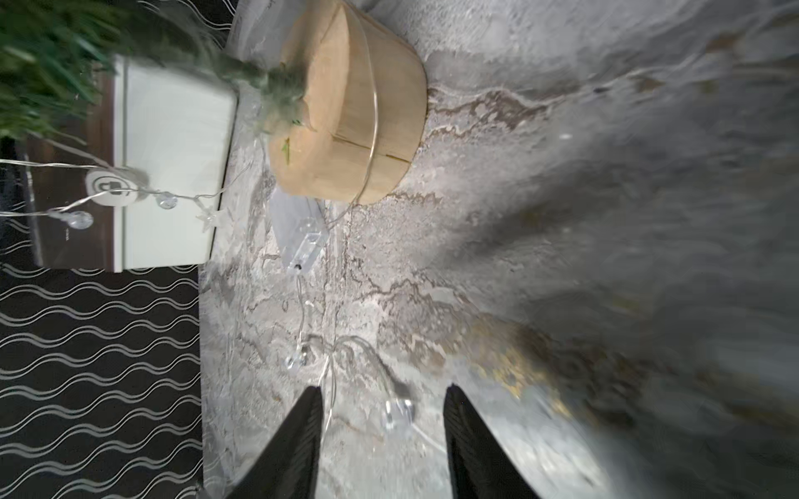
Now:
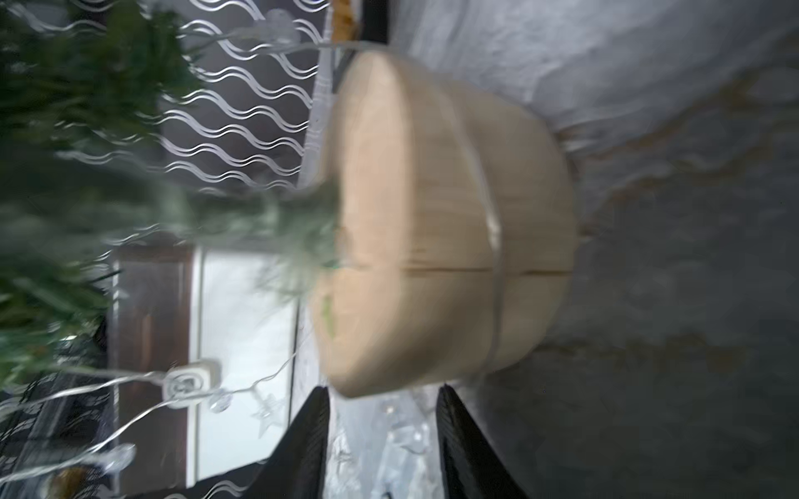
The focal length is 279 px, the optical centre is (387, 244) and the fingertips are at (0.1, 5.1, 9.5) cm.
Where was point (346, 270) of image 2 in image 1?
[303, 128]
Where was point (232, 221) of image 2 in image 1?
[238, 77]
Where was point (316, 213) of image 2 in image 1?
[291, 88]
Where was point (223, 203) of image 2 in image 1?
[237, 64]
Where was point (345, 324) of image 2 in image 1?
[297, 157]
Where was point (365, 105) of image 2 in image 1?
[330, 34]
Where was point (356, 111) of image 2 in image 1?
[324, 31]
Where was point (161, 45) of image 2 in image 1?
out of view
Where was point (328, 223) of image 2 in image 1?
[296, 96]
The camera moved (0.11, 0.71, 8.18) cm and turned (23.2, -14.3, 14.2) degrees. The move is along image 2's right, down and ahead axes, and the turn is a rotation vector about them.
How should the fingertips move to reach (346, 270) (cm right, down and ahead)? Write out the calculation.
Match in image 1: (303, 128)
Lens distortion: small, but non-square pixels can throw off triangulation
Estimated depth ≈ 8.1 cm
Right of the camera = (x - centre x) · depth / focal length = (346 - 387) · 8.1 / 279 = -1.2 cm
Down from the camera = (y - centre y) · depth / focal length = (270 - 244) · 8.1 / 279 = 0.8 cm
Offset = (right, down, depth) - fingertips = (-1.2, 0.8, 8.1) - (0.1, 5.1, 9.5) = (-1.3, -4.3, -1.4) cm
Between the fingers? no
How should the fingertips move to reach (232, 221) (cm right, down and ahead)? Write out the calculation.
Match in image 1: (238, 77)
Lens distortion: small
With the camera's turn undone = (238, 77) rotated by (-23.2, 14.3, -14.2) degrees = (313, 238)
Disparity in x = 313 - 232 = 81 px
Pixels from centre = 313 - 387 = -74 px
Depth = (focal length · move right - pixels from centre · move ahead) / disparity = (279 · 0.11 - (-74) · 8.18) / 81 = (30.69 - (-605.32)) / 81 = 636.01 / 81 = 7.9 cm
Right of the camera = (x - centre x) · depth / focal length = (232 - 387) · 7.9 / 279 = -4.4 cm
Down from the camera = (y - centre y) · depth / focal length = (221 - 244) · 7.9 / 279 = -0.7 cm
Offset = (right, down, depth) - fingertips = (-4.4, -0.7, 7.9) - (0.1, 5.1, 9.5) = (-4.5, -5.8, -1.6) cm
Between the fingers? no
